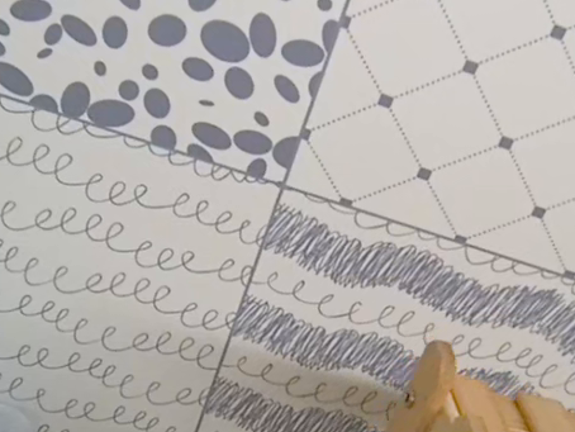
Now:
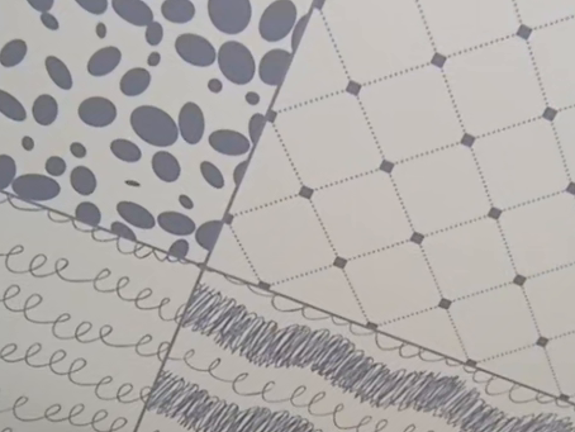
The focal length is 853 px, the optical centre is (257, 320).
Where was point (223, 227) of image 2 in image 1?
[301, 143]
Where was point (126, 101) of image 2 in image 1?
[195, 17]
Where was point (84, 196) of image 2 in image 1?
[159, 120]
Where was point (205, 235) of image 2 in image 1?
[283, 152]
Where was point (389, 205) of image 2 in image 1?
[474, 109]
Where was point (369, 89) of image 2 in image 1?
out of view
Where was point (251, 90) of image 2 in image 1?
out of view
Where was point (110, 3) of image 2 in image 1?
out of view
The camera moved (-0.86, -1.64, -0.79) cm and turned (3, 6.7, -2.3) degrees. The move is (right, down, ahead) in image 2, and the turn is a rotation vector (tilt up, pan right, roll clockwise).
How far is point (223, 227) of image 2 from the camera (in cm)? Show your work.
Same point in image 1: (301, 143)
Lens distortion: small, but non-square pixels can throw off triangulation
Depth by eye ≈ 45.3 cm
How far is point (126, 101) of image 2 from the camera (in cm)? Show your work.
Same point in image 1: (195, 17)
Lens distortion: small, but non-square pixels can throw off triangulation
Depth by eye ≈ 41.8 cm
